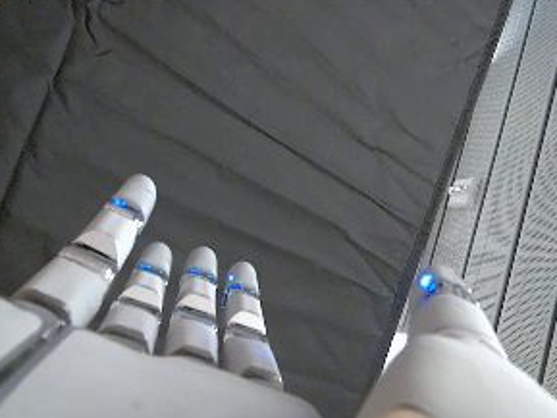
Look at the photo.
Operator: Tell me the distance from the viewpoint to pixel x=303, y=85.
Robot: Pixel x=303, y=85 sits about 83.2 cm away.
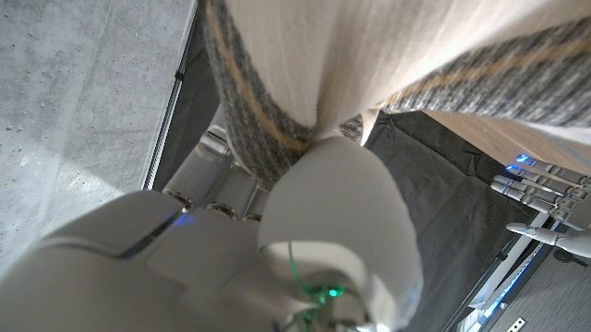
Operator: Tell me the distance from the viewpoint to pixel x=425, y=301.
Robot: Pixel x=425, y=301 sits about 100.5 cm away.
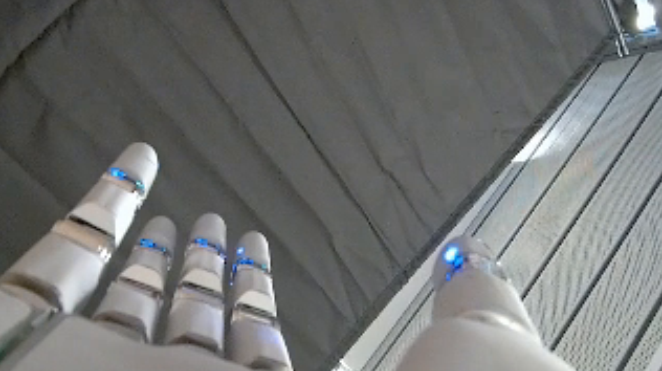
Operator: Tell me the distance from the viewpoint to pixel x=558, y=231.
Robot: Pixel x=558, y=231 sits about 199.0 cm away.
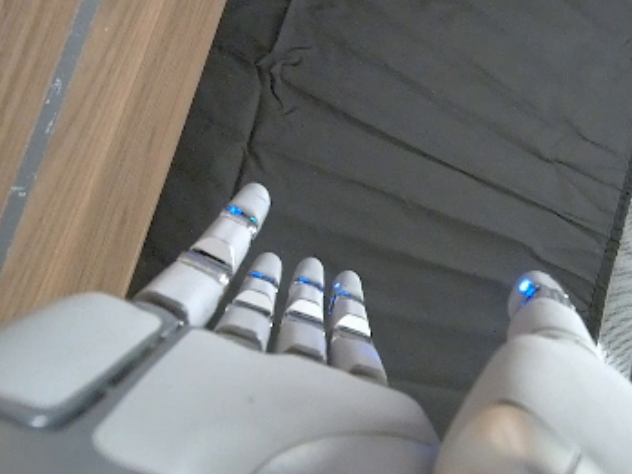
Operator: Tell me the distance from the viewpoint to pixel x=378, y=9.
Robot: Pixel x=378, y=9 sits about 70.1 cm away.
